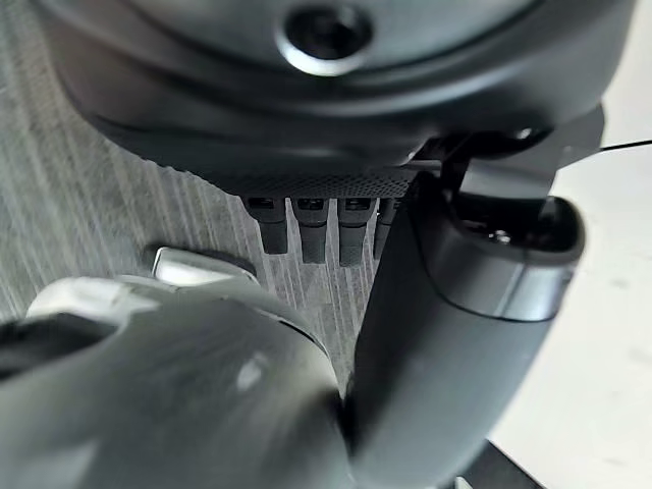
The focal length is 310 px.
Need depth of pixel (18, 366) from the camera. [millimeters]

80mm

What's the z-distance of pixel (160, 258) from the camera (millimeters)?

511mm

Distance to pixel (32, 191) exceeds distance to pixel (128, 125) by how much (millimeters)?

396mm

